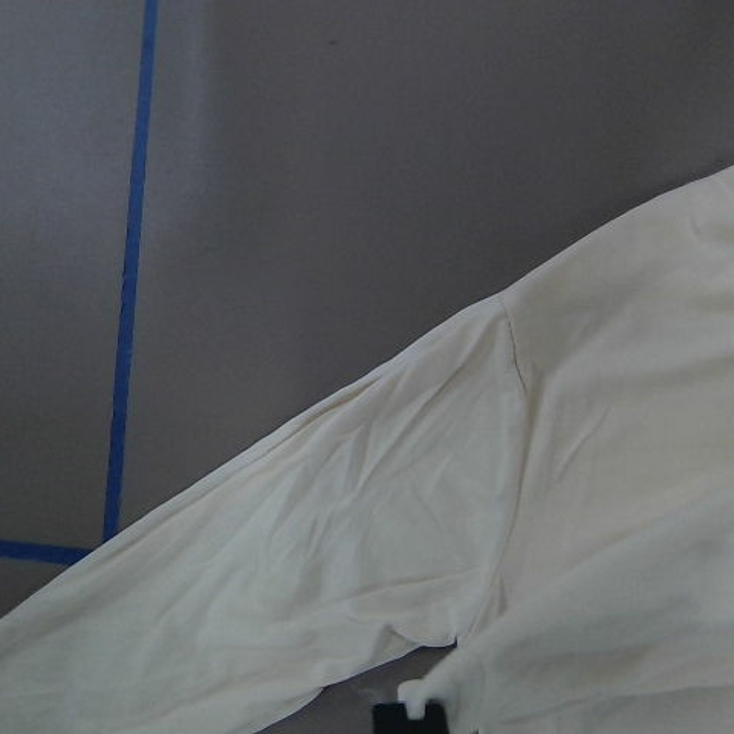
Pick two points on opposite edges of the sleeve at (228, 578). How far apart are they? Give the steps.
Physical size ≈ 12.3 cm
Edge pixels: (176, 497), (307, 701)
Size in the image = √((307 − 176)² + (701 − 497)²) = 242 px
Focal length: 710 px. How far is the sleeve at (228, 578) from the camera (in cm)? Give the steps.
Distance from the camera = focal length × physical size ÷ size in the image = 710 × 12.3 ÷ 242 = 36.1 cm
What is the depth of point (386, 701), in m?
0.33
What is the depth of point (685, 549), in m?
0.28
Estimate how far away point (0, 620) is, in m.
0.40
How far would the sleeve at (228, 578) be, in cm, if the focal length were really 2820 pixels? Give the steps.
Distance from the camera = focal length × physical size ÷ size in the image = 2820 × 12.3 ÷ 242 = 143.3 cm
